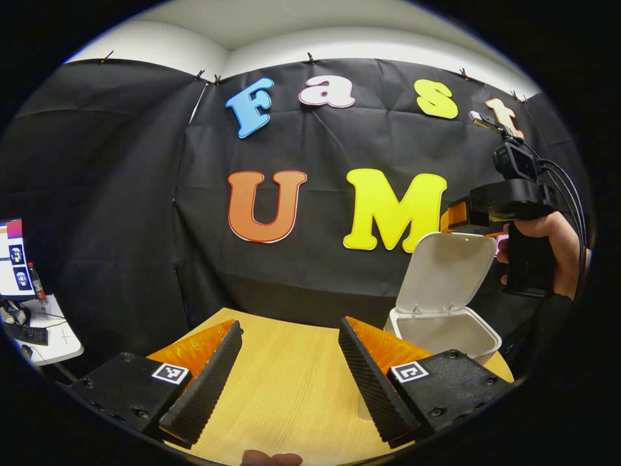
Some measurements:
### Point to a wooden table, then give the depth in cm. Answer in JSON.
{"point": [283, 388], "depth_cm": 38.9}

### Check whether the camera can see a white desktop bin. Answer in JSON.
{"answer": true}

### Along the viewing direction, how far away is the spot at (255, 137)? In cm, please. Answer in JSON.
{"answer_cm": 67.9}

